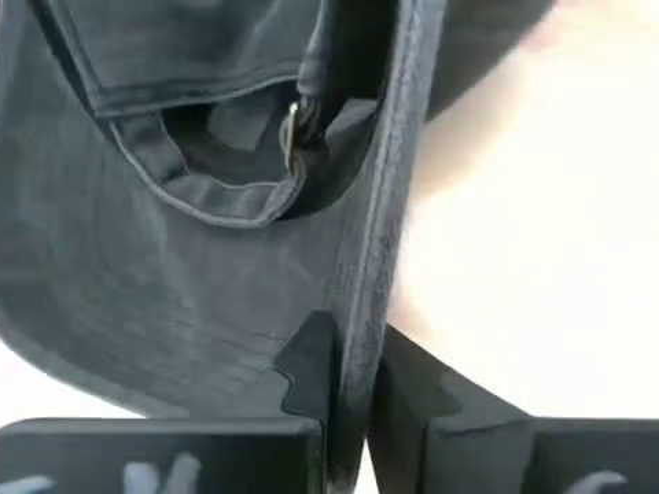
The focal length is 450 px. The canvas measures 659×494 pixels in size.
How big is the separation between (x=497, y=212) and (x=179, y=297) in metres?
0.109

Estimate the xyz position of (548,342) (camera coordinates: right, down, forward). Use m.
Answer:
(0.066, 0.029, 0.138)

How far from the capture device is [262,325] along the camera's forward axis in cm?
14.4

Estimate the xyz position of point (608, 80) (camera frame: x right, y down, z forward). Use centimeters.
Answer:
(9.0, -5.4, 14.9)

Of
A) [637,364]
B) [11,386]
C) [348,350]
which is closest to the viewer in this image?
[348,350]

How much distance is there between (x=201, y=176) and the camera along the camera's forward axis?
0.494 feet

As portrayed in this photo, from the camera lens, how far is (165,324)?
0.146 metres

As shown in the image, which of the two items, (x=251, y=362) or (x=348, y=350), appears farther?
(x=251, y=362)

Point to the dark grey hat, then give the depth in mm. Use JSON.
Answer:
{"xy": [371, 309], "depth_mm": 73}

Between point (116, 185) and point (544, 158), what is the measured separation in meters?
0.141

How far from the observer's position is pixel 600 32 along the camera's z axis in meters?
0.153

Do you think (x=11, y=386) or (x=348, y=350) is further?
(x=11, y=386)

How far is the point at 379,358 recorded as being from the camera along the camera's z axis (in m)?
0.078

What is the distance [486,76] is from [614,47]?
41 millimetres

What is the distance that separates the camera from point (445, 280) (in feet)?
0.474

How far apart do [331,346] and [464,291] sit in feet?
0.240

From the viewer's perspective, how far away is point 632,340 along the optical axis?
13.5 cm

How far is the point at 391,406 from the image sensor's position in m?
0.073
